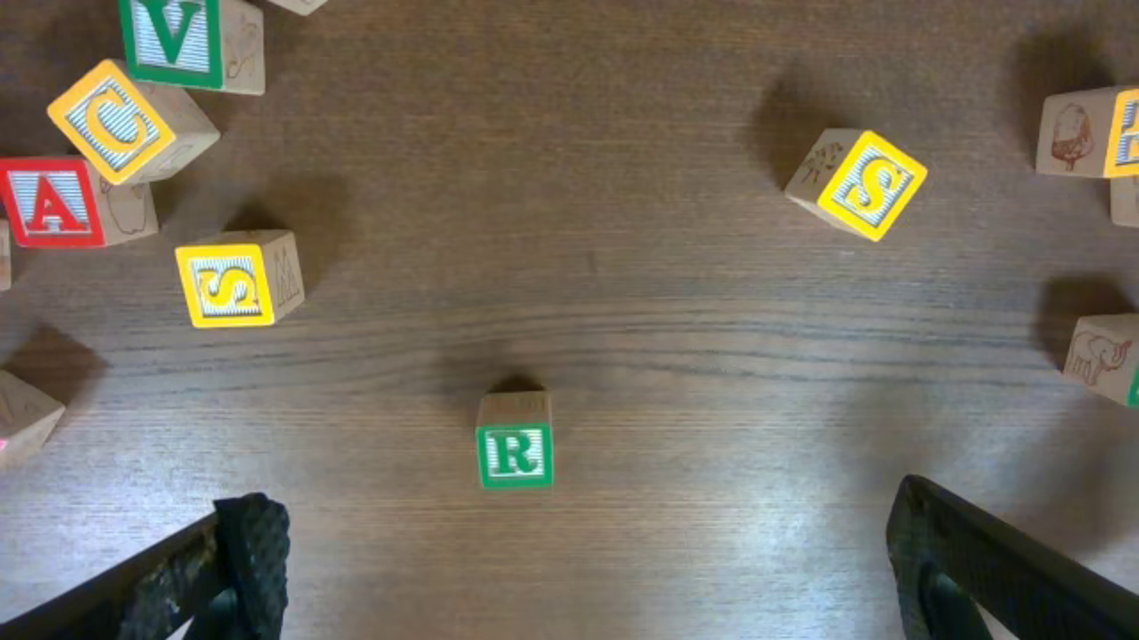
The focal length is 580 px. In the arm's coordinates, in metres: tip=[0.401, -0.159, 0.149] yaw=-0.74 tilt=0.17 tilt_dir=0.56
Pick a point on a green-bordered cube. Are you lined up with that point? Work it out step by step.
Green-bordered cube: pixel (1100, 363)
Where the gripper would land: (552, 293)
Offset right in the image ~ 0.240 m
Offset up in the image ~ -0.027 m
Image right, in the arm's axes = (cos(yaw), sin(yaw)) = (cos(-0.74), sin(-0.74)) = (0.738, -0.674)
Image up, in the arm's axes = (-sin(yaw), cos(yaw)) = (0.674, 0.738)
Move = offset right * image right + offset up * image up = 0.240 * (0.738, -0.674) + (-0.027) * (0.674, 0.738) = (0.159, -0.182) m
Target = tip + move = (0.401, -0.159) + (0.159, -0.182) = (0.560, -0.341) m
Distance to move = sqrt(0.159**2 + (-0.182)**2) = 0.242 m
Lined up (within 0.02 m)? 0.242 >= 0.02, so no
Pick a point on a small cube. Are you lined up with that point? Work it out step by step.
Small cube: pixel (239, 267)
Where the gripper would land: (552, 293)
Offset right in the image ~ -0.112 m
Offset up in the image ~ 0.018 m
Image right, in the arm's axes = (cos(yaw), sin(yaw)) = (cos(-0.74), sin(-0.74)) = (0.738, -0.674)
Image up, in the arm's axes = (-sin(yaw), cos(yaw)) = (0.674, 0.738)
Move = offset right * image right + offset up * image up = -0.112 * (0.738, -0.674) + 0.018 * (0.674, 0.738) = (-0.071, 0.089) m
Target = tip + move = (0.401, -0.159) + (-0.071, 0.089) = (0.330, -0.070) m
Distance to move = sqrt((-0.071)**2 + 0.089**2) = 0.114 m
Lined up (within 0.02 m)? 0.114 >= 0.02, so no
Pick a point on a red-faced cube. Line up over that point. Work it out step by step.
Red-faced cube: pixel (73, 212)
Where the gripper would land: (552, 293)
Offset right in the image ~ -0.165 m
Offset up in the image ~ 0.037 m
Image right, in the arm's axes = (cos(yaw), sin(yaw)) = (cos(-0.74), sin(-0.74)) = (0.738, -0.674)
Image up, in the arm's axes = (-sin(yaw), cos(yaw)) = (0.674, 0.738)
Move = offset right * image right + offset up * image up = -0.165 * (0.738, -0.674) + 0.037 * (0.674, 0.738) = (-0.097, 0.139) m
Target = tip + move = (0.401, -0.159) + (-0.097, 0.139) = (0.304, -0.020) m
Distance to move = sqrt((-0.097)**2 + 0.139**2) = 0.169 m
Lined up to begin with (within 0.02 m)? 0.169 >= 0.02, so no
